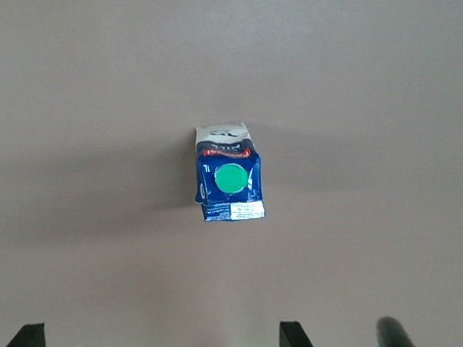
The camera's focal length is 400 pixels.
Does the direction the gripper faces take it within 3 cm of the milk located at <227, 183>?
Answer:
no
